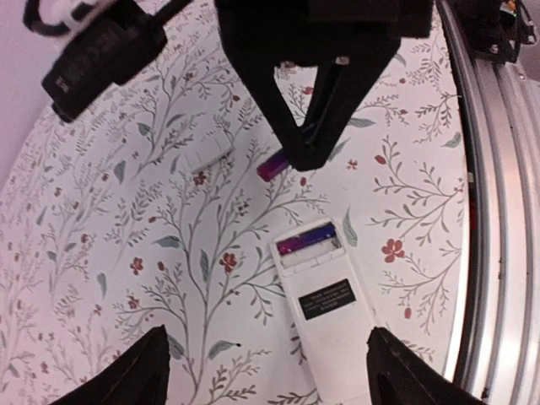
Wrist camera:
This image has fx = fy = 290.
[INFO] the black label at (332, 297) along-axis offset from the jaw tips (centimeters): 7.5
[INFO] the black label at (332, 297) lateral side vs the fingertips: right
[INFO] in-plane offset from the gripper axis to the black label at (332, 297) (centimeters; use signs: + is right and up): (4.3, -5.2)
